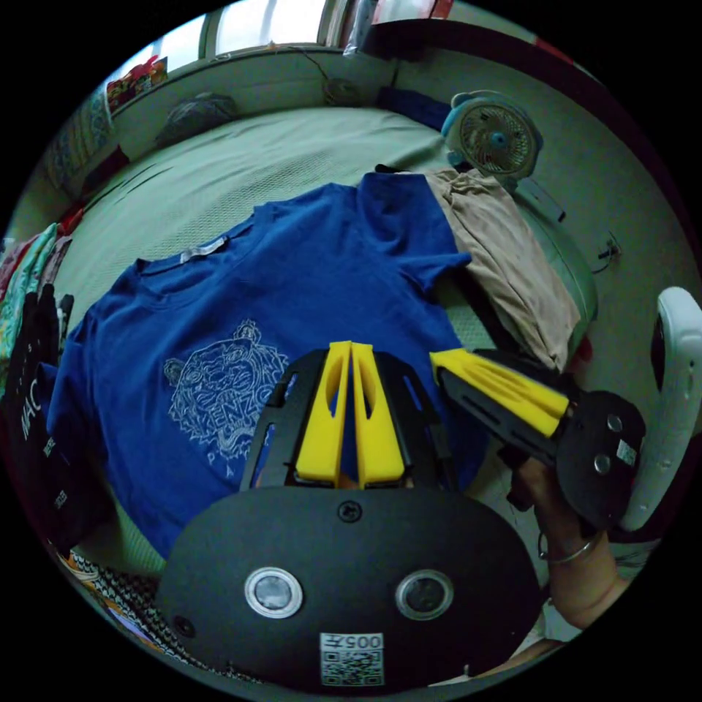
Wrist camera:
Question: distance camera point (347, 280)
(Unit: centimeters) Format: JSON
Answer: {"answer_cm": 29.7}

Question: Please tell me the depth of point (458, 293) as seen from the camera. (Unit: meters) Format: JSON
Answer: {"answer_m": 0.330}

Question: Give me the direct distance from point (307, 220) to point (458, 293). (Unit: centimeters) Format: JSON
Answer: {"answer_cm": 29.5}

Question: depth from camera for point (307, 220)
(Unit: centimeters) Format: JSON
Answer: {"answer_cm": 30.3}

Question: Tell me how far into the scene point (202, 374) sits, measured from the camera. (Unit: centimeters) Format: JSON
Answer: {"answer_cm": 23.8}

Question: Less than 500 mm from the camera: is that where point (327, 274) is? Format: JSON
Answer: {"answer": true}

